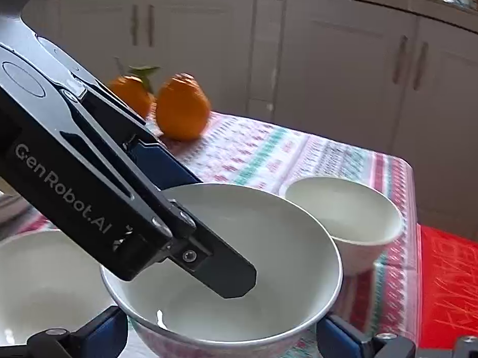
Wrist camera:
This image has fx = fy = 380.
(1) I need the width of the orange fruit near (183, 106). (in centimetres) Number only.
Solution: 7.7
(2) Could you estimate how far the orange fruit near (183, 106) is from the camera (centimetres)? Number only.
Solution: 50.5
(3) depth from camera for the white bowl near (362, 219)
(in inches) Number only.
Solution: 13.9
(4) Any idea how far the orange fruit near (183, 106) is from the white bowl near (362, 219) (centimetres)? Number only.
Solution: 28.9
